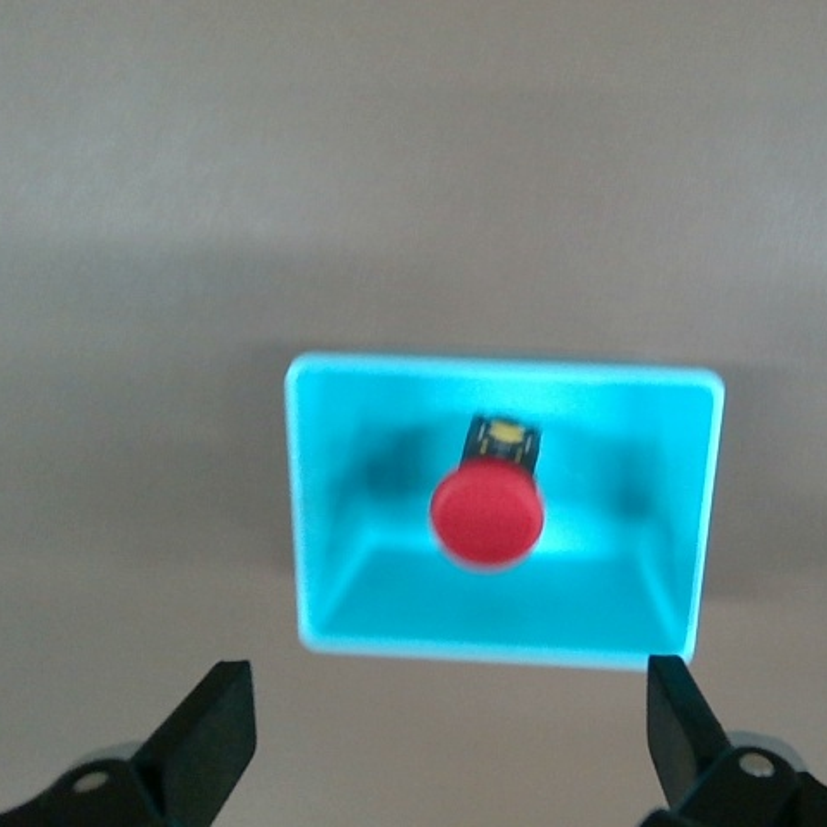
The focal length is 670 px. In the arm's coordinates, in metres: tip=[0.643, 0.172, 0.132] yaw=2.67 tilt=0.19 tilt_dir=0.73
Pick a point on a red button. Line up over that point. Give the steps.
Red button: at (485, 507)
Where the gripper would land: (477, 558)
Error right in the picture: about 0.003 m
Error up in the picture: about 0.018 m
Picture right, in the arm's axes = (cos(yaw), sin(yaw)) = (cos(2.67), sin(2.67)) = (-0.891, 0.454)
Picture up, in the arm's axes = (-sin(yaw), cos(yaw)) = (-0.454, -0.891)
Move = error right * picture right + error up * picture up = 0.003 * (-0.891, 0.454) + 0.018 * (-0.454, -0.891) = (-0.011, -0.015) m
New position = tip + move = (0.643, 0.172) + (-0.011, -0.015) = (0.632, 0.157) m
Length of the move = sqrt((-0.011)^2 + (-0.015)^2) = 0.019 m
Lined up before moving (within 0.02 m)? 0.019 < 0.02, so yes
